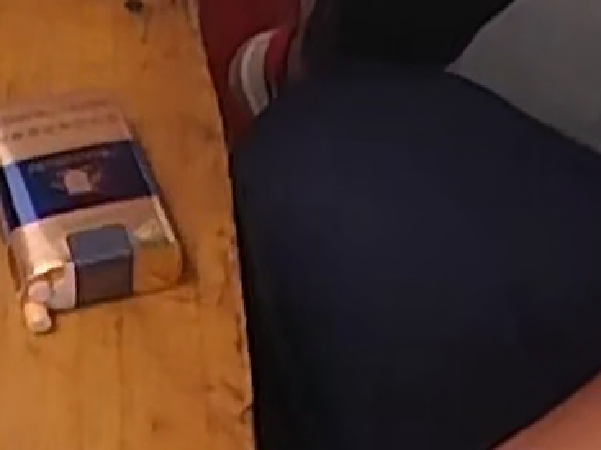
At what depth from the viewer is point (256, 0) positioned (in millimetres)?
1072

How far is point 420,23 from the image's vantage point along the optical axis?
3.348 ft

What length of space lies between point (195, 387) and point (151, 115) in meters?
0.128

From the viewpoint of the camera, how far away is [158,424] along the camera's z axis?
0.390 m

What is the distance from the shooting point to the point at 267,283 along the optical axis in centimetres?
44.7

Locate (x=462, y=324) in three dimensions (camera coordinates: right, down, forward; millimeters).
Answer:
(57, 35, 465)

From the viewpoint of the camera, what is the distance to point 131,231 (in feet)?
1.354

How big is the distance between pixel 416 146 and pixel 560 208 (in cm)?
5.9

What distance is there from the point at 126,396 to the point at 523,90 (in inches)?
61.22

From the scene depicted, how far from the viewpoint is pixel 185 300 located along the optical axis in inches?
16.81

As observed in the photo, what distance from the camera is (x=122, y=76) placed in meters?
0.500

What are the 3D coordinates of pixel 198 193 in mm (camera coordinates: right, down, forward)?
(-37, -11, 459)

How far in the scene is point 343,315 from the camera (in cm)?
45.6

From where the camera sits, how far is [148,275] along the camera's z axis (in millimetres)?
418

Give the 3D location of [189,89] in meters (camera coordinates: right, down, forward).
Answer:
(-0.044, -0.054, 0.495)

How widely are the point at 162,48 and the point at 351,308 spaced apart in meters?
0.143
